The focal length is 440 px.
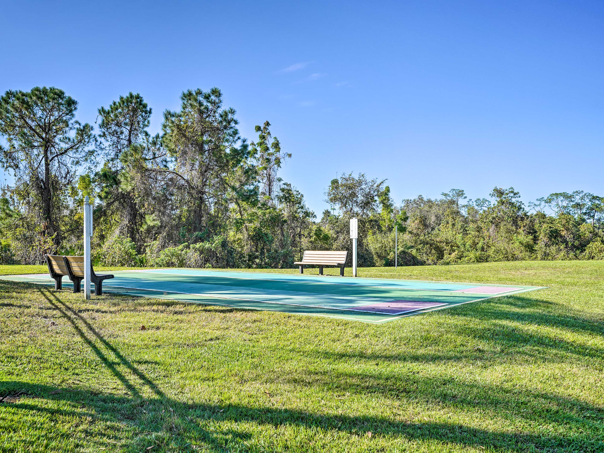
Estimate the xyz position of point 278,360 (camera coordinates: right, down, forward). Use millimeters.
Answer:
(-208, 1195, 3937)

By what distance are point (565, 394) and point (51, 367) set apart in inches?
158

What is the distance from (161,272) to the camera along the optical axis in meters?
15.0

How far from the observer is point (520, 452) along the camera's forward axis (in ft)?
7.99

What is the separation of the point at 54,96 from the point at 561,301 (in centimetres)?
2496

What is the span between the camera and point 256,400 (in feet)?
9.88

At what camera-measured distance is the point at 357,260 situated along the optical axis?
88.6 feet

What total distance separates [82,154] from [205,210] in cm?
830

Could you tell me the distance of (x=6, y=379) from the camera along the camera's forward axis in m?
3.25

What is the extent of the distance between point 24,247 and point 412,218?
27970 millimetres

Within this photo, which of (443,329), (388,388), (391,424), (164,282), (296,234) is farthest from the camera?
(296,234)

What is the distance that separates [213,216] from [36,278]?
11505mm

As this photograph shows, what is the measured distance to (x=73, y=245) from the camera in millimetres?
24427

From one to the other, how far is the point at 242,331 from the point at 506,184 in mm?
33844

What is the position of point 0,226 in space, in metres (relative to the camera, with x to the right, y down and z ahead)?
(-15.63, 0.01, 22.53)

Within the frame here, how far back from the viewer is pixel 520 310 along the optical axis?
6630mm

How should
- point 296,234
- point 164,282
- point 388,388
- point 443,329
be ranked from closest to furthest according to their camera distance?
1. point 388,388
2. point 443,329
3. point 164,282
4. point 296,234

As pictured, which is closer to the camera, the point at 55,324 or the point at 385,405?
the point at 385,405

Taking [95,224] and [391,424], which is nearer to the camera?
[391,424]

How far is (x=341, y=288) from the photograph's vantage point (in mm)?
9719

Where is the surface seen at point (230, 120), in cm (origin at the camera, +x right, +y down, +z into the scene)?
(-375, -550, 2296)

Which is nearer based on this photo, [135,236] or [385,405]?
[385,405]

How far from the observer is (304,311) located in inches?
250
